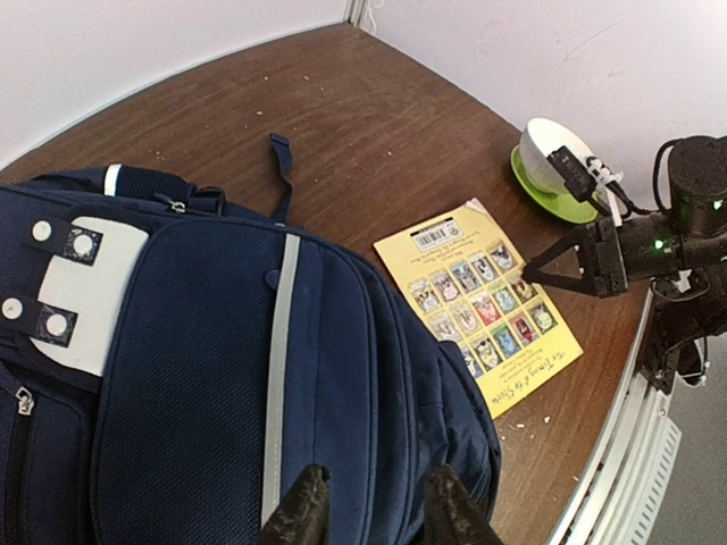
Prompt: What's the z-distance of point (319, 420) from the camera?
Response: 20.3 cm

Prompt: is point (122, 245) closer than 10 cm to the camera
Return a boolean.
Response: false

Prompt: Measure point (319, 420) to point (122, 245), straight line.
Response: 17.8 cm

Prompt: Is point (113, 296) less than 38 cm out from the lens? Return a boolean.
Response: true

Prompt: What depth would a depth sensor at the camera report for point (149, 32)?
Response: 38.0 cm

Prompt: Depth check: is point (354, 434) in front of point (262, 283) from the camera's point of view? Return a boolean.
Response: true

